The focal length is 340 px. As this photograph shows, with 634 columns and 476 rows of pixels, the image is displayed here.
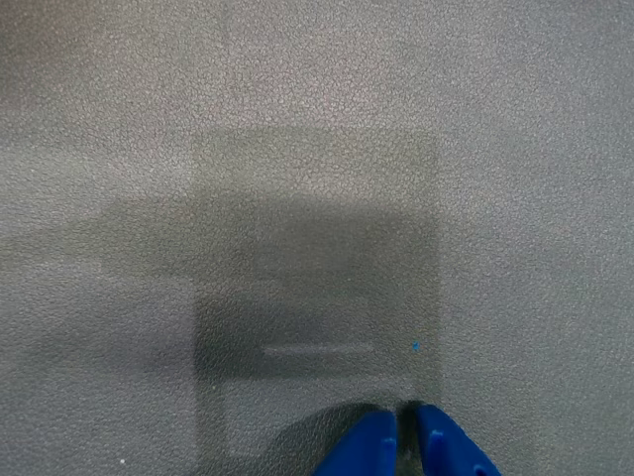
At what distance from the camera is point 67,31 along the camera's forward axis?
0.251 feet

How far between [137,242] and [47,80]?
0.136 ft

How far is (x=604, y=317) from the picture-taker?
0.09 m

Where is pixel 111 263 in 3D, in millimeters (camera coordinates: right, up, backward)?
(-46, -5, -78)

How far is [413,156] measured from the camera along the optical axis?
8.2 cm

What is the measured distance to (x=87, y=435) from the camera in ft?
0.26

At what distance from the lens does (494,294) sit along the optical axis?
0.275 feet

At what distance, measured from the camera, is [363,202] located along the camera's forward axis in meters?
0.08

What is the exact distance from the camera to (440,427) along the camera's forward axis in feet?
0.25

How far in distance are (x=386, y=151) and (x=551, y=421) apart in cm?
7.8

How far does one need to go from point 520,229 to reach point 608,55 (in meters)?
0.05

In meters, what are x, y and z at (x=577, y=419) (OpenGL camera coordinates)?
(0.066, -0.045, -0.086)

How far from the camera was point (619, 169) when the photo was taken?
0.280 ft

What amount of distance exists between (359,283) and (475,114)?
4.9 cm

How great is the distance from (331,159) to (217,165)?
0.03 m

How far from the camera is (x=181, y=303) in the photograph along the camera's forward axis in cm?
7.9

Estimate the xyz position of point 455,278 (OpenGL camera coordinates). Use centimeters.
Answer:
(3.4, -0.9, -8.3)

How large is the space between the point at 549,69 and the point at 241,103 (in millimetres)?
75
